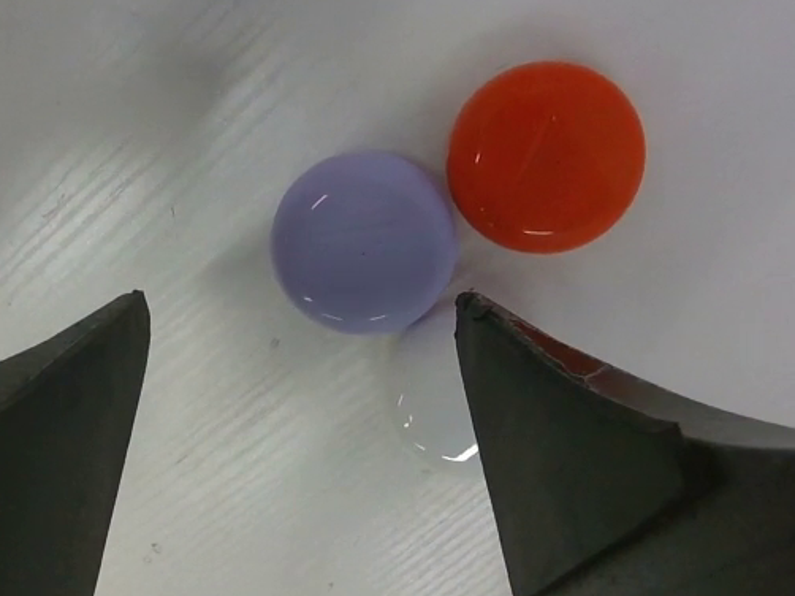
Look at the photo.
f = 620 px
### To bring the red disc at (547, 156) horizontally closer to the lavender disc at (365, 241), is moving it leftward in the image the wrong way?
no

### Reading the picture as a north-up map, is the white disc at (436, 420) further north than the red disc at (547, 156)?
no

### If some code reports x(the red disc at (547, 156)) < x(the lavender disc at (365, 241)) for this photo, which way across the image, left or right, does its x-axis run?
left

